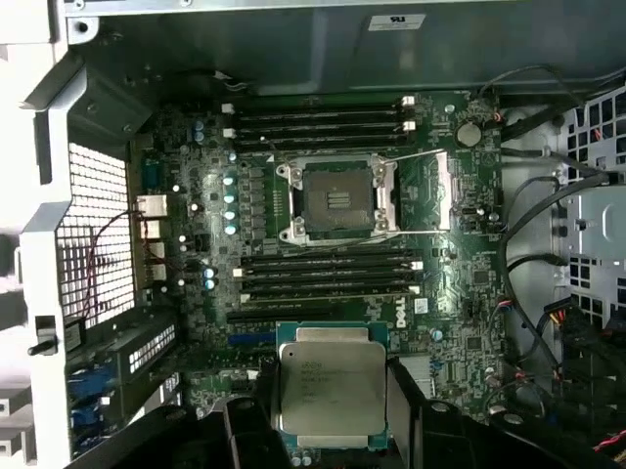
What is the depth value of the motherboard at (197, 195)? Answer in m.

0.331 m

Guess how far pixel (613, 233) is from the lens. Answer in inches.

11.2 in

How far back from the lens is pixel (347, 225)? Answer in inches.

13.0 in

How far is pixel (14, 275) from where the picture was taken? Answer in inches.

13.7 in

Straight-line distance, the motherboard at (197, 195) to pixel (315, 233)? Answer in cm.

10.6 cm

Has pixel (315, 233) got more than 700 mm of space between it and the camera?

no

